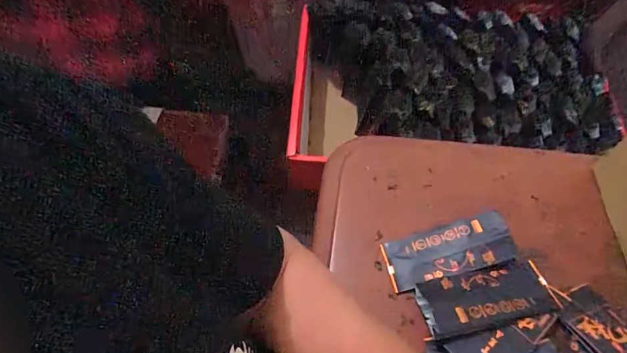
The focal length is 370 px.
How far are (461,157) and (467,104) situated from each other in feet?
0.501

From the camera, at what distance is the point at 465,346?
31.5 cm

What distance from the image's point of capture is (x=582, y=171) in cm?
41.2

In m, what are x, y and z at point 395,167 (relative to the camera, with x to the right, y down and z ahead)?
(0.100, -0.010, 0.434)

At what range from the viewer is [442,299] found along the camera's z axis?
343 mm

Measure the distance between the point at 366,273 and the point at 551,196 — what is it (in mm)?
231

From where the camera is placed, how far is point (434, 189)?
0.416 m

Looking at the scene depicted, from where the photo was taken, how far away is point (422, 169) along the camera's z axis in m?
0.428

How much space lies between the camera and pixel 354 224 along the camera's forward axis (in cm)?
40.4

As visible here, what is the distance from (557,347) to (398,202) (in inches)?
7.93

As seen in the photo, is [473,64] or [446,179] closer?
[446,179]

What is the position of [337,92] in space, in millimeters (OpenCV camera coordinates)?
(47, -151, 671)

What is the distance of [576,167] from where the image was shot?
41.9 centimetres

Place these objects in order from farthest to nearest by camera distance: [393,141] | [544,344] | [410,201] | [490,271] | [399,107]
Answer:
1. [399,107]
2. [393,141]
3. [410,201]
4. [490,271]
5. [544,344]

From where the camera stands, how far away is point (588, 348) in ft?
0.992

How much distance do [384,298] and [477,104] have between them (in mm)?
344

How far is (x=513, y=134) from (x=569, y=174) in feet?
0.415

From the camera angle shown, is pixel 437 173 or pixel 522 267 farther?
pixel 437 173

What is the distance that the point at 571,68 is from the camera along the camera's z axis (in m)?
0.593

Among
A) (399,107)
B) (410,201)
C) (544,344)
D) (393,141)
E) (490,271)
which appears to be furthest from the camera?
(399,107)

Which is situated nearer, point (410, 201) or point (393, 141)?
point (410, 201)

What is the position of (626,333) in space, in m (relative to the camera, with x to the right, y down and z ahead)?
(0.279, 0.139, 0.302)

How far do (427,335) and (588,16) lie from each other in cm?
61.8
